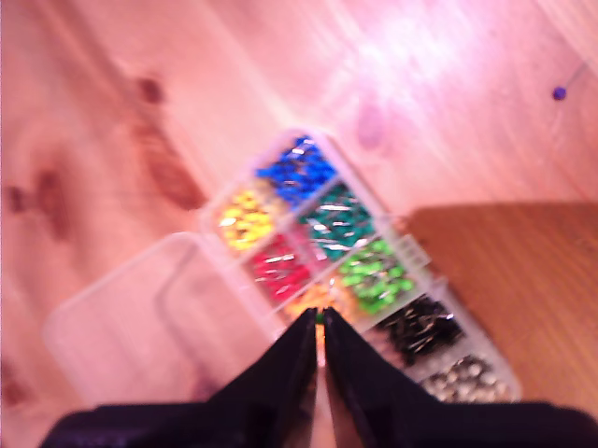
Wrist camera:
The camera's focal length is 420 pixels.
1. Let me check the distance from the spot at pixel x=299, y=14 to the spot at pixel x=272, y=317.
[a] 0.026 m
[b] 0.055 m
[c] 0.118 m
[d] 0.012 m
c
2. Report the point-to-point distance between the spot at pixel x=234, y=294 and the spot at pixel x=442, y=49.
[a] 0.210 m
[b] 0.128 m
b
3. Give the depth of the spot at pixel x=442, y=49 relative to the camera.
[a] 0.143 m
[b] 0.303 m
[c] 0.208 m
a
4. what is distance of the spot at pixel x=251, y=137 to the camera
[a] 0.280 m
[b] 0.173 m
b
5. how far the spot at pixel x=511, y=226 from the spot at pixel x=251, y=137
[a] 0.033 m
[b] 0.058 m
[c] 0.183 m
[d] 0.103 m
d
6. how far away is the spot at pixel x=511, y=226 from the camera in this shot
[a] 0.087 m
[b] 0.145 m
b
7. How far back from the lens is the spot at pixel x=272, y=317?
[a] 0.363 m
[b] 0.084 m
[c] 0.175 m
c
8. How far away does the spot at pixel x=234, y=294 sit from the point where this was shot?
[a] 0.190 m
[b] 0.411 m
a
